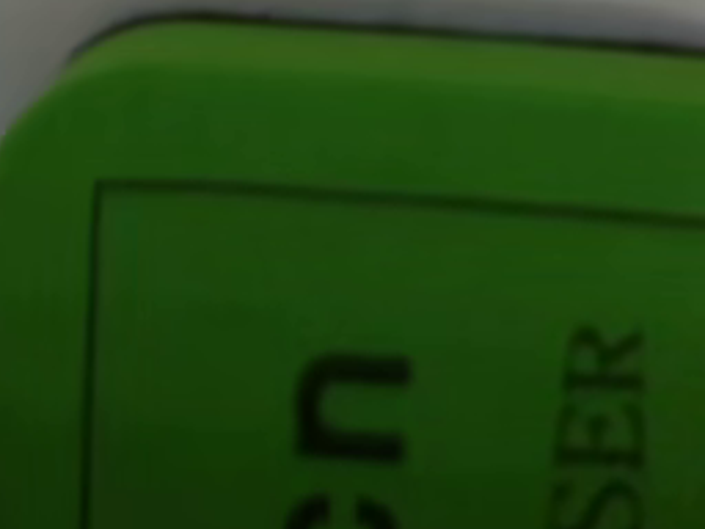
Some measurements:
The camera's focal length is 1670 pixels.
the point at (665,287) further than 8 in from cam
no
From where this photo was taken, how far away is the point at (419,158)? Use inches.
roughly 3.3 in
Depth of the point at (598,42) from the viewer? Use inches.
roughly 3.9 in
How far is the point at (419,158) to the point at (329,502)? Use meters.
roughly 0.019 m
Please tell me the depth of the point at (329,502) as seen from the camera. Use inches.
roughly 3.5 in
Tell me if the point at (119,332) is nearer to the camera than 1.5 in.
no
